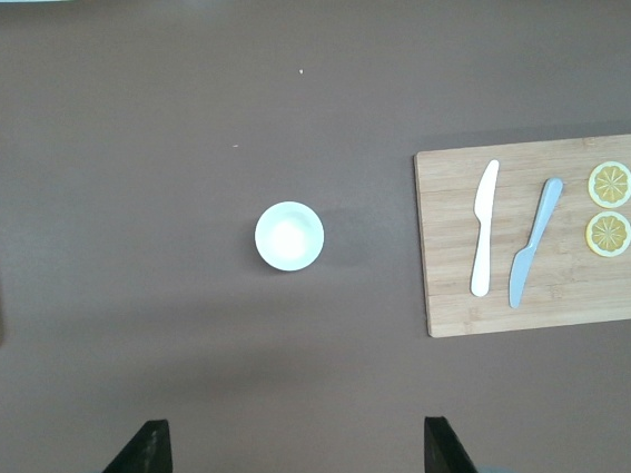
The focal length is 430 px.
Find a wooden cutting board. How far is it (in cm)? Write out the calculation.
Position in the image: (575, 286)
Edges: (541, 141), (556, 325)
Span in pixels = sqrt((556 - 541)**2 + (325 - 141)**2) = 185 px
Actual span ~ 23.7 cm
Depth = focal length * actual span / span in pixels = 430 * 23.7 / 185 = 55.1 cm
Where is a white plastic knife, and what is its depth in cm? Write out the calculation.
Position in the image: (486, 186)
Edges: (477, 295), (488, 162)
Span in pixels = sqrt((488 - 477)**2 + (295 - 162)**2) = 133 px
Actual span ~ 16.9 cm
Depth = focal length * actual span / span in pixels = 430 * 16.9 / 133 = 54.6 cm
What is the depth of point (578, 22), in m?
0.55
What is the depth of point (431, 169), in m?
0.54
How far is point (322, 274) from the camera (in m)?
0.56
